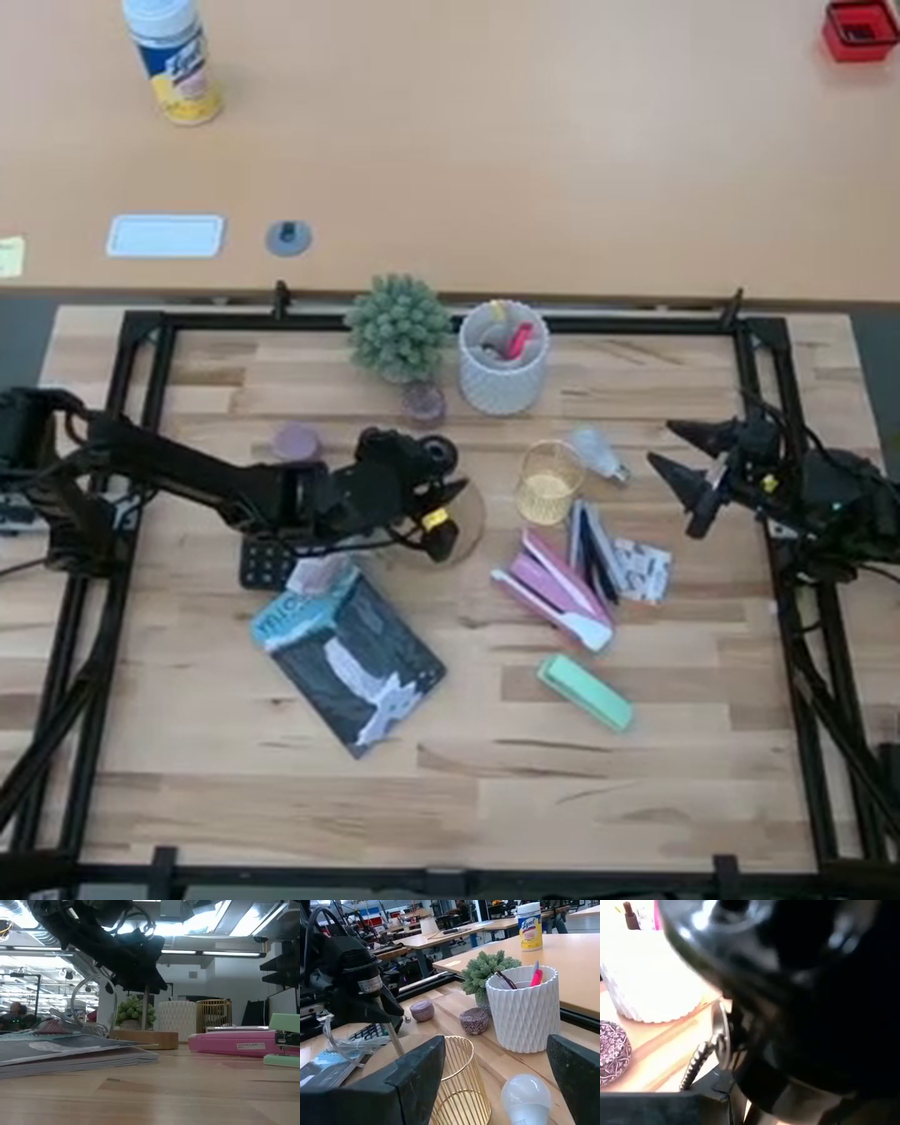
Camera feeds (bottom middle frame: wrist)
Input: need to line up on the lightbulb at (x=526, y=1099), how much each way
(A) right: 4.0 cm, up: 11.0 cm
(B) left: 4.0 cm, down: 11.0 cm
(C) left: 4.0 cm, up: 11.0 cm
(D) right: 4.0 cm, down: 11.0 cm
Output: (D) right: 4.0 cm, down: 11.0 cm
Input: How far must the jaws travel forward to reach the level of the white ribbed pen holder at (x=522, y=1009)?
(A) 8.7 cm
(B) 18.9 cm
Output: (B) 18.9 cm
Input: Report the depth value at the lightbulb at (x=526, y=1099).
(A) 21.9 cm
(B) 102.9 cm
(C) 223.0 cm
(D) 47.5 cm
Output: (A) 21.9 cm
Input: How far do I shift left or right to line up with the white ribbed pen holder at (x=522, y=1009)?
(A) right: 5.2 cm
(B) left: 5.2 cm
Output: (A) right: 5.2 cm
